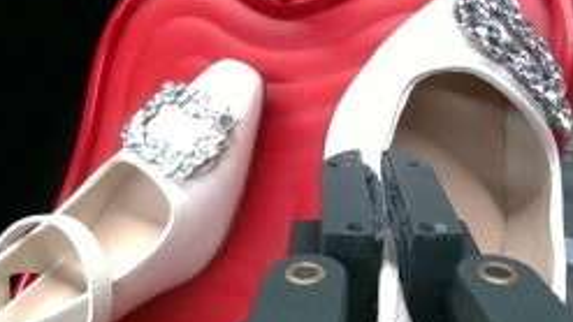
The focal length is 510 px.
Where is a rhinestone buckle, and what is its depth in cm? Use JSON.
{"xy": [182, 154], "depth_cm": 22.1}
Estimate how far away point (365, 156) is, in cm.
12.6
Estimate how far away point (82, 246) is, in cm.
19.9
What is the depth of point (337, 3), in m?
0.254
